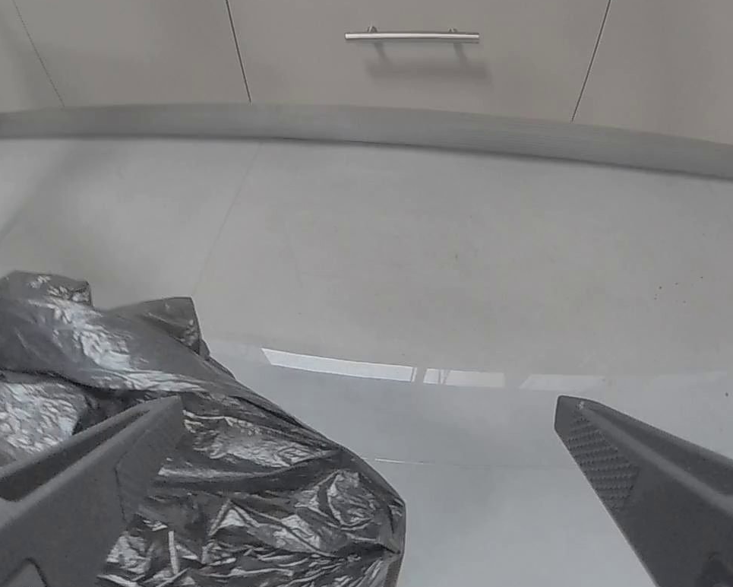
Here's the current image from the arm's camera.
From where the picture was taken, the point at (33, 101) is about 52.5 centimetres away.
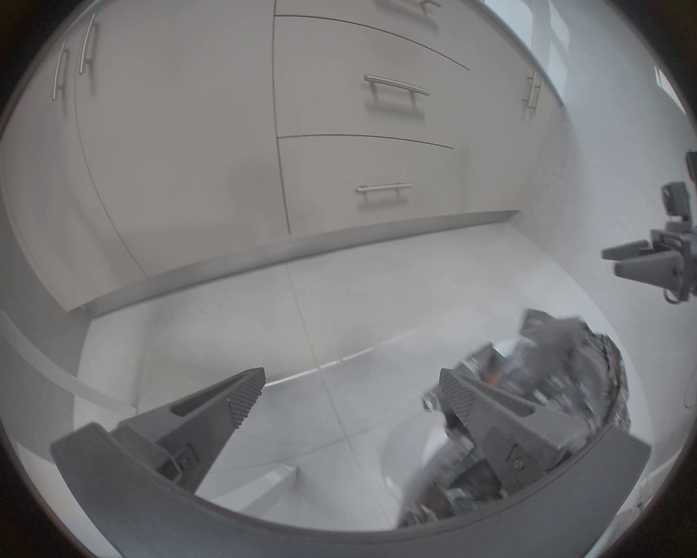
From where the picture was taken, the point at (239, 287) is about 46.4 centimetres away.
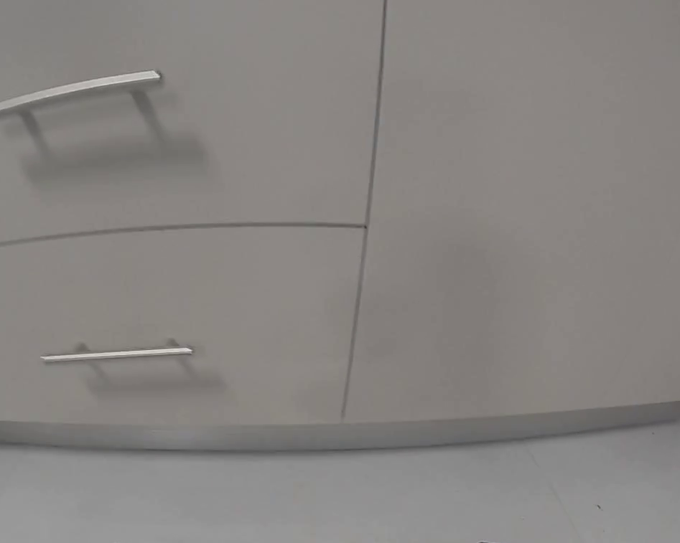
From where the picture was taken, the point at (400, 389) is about 38.3 centimetres away.
